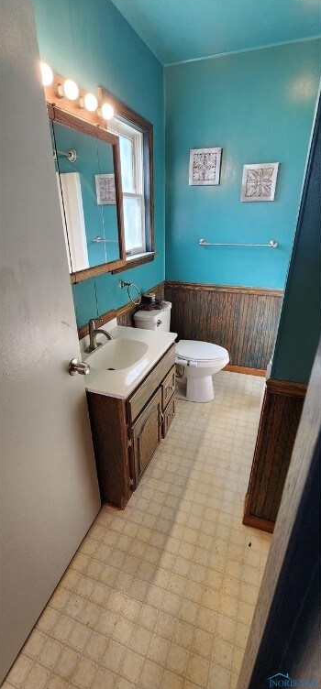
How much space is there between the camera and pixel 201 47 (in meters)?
1.99

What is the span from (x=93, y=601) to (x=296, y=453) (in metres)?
1.21

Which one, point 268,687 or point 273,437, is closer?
point 268,687

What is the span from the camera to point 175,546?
1367 millimetres

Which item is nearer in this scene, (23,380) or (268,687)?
(268,687)

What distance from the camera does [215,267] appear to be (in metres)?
2.63

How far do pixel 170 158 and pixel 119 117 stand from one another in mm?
764

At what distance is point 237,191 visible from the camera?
2.36 meters

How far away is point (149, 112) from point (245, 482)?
2.54 m

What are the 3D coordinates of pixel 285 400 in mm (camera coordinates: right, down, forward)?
(500, 226, 1179)

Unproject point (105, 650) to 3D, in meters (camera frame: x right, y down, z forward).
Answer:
(-0.20, 1.08, 1.04)

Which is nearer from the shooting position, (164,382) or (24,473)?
(24,473)

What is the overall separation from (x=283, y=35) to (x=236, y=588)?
307cm

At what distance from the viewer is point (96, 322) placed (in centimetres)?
160

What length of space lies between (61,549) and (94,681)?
0.41 m

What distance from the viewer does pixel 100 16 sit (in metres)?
1.48

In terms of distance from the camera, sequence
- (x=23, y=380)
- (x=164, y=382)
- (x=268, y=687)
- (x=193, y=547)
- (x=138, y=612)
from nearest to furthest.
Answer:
(x=268, y=687) → (x=23, y=380) → (x=138, y=612) → (x=193, y=547) → (x=164, y=382)

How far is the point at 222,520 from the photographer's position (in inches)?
58.5

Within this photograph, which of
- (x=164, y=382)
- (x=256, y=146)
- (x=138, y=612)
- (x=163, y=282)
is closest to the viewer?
(x=138, y=612)

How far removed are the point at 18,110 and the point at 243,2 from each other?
5.51ft

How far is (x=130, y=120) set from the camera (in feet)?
6.09

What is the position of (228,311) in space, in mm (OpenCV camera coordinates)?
(628, -306, 2714)

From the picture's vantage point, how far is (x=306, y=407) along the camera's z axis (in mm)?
418
